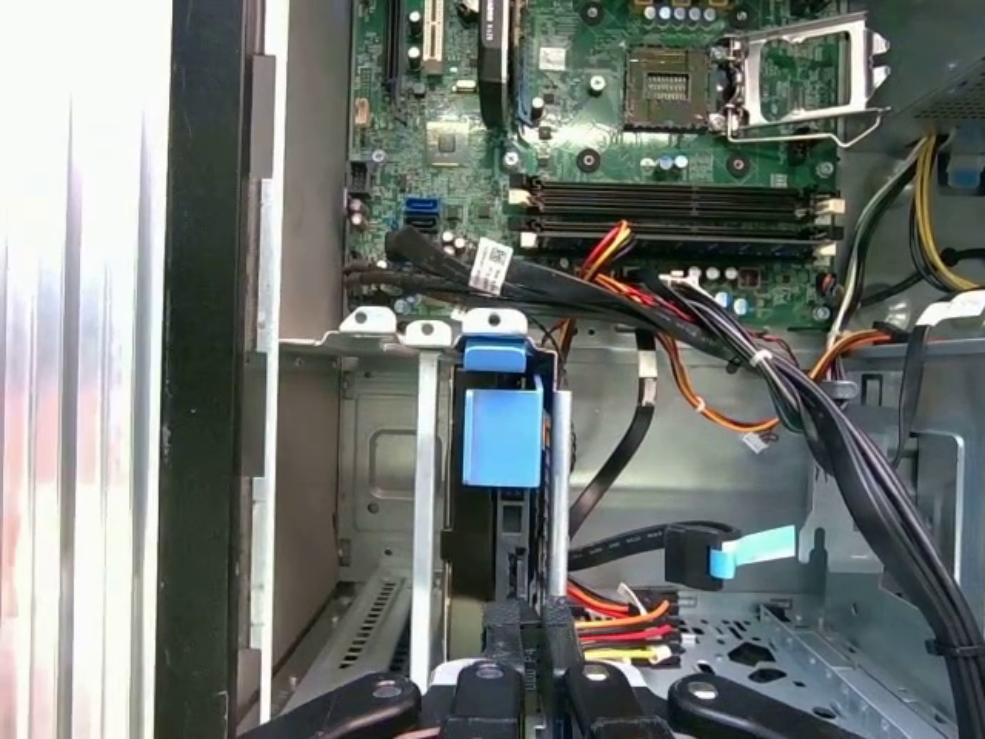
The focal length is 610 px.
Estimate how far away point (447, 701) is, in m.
0.105
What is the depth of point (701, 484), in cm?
32.1
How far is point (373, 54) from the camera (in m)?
0.307
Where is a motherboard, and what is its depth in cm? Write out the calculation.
Location: (528, 123)
Endpoints: (350, 161), (836, 164)
Size in the image = √((836 - 350)² + (164 - 161)²) = 486 px
Physical size ≈ 24.2 cm
Depth = focal length × physical size / size in the image = 610 × 24.2 / 486 = 30.4 cm
